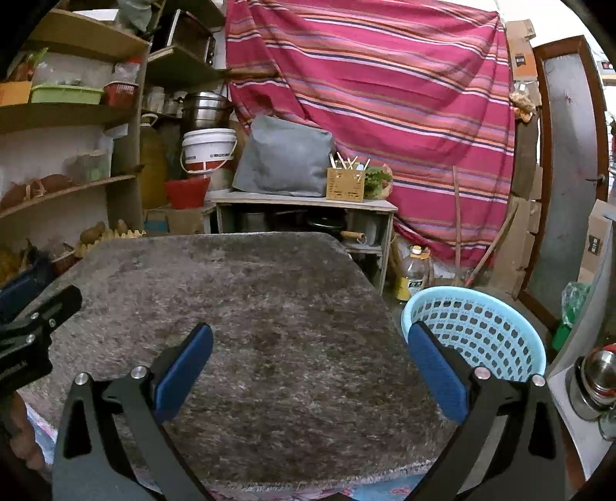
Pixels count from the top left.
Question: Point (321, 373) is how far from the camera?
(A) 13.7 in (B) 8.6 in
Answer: (B) 8.6 in

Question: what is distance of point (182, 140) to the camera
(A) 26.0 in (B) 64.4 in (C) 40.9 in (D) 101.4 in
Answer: (C) 40.9 in

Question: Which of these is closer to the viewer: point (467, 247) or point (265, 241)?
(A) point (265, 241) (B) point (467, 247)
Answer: (A) point (265, 241)

